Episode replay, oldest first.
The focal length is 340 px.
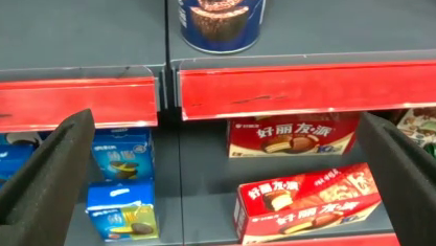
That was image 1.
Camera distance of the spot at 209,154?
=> 27.0 in.
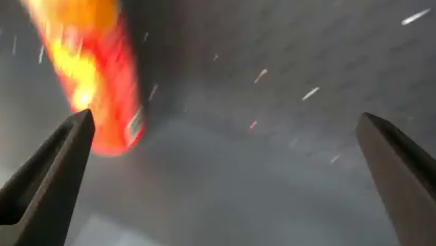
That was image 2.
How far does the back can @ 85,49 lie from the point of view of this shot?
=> 10.7 in.
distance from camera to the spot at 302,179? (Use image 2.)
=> 15.0 in.
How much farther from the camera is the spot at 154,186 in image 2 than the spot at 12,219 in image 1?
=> 11.9 in.
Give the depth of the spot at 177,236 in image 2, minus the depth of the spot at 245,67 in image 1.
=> 3.1 in.
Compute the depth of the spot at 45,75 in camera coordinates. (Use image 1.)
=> 10.1 in.
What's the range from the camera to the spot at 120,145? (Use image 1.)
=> 21.6 in.
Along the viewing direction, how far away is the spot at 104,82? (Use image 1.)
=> 10.0 in.
